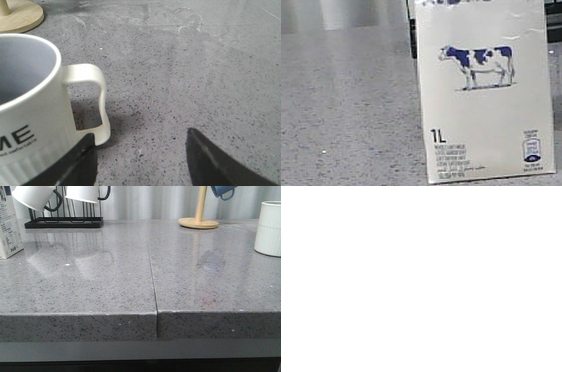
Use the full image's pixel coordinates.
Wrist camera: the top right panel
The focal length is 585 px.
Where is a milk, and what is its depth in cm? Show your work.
Location: (480, 29)
Edge pixels: (416, 17), (543, 8)
Span in pixels = sqrt((543 - 416)^2 + (17 - 8)^2) = 127 px
True span ≈ 6.5 cm
Depth = focal length * true span / span in pixels = 585 * 6.5 / 127 = 29.9 cm
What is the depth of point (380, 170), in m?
0.368
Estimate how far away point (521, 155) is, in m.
0.332
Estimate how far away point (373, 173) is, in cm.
36.4
